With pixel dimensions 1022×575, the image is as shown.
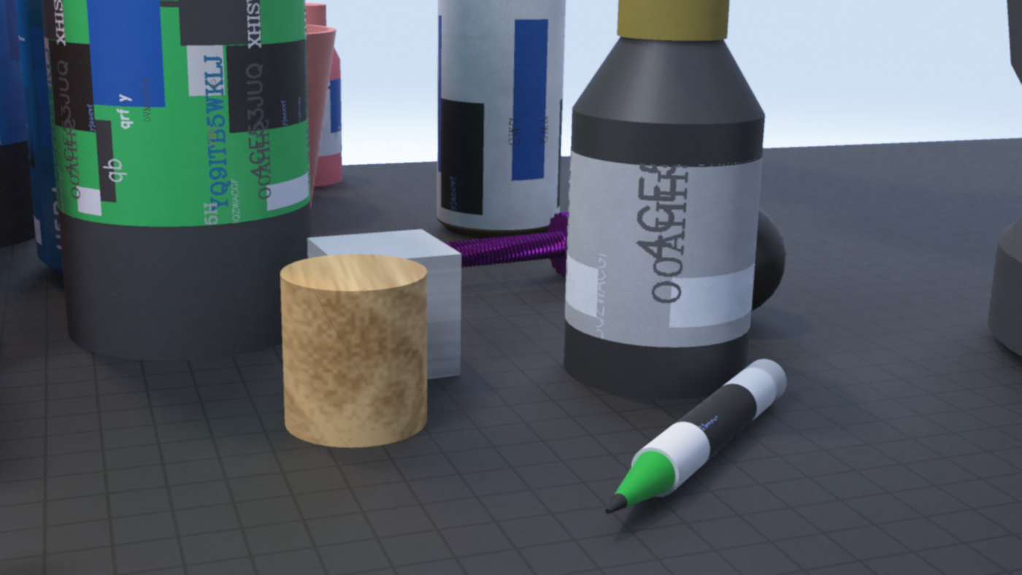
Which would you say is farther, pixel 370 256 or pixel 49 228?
pixel 49 228

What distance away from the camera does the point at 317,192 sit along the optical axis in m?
0.61

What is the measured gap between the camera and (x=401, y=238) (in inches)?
14.19

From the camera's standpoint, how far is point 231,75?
1.135ft

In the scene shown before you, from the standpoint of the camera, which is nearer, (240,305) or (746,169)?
(746,169)

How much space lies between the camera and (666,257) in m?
0.33

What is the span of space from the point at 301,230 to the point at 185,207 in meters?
0.04

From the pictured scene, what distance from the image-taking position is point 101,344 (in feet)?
1.20

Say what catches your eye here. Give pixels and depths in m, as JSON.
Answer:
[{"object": "marker", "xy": [699, 434], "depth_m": 0.287}, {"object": "cylinder", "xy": [354, 349], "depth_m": 0.295}]

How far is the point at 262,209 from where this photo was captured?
1.188 ft

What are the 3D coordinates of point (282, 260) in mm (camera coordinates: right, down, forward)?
(-69, -8, 373)

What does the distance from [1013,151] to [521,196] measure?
0.41 m

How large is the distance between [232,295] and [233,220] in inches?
0.88

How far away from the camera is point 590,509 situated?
27.1cm

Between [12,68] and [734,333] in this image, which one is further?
[12,68]

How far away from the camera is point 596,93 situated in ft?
1.09

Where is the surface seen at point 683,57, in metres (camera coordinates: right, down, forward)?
(0.045, -0.060, 0.324)

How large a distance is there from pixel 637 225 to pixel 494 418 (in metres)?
0.06
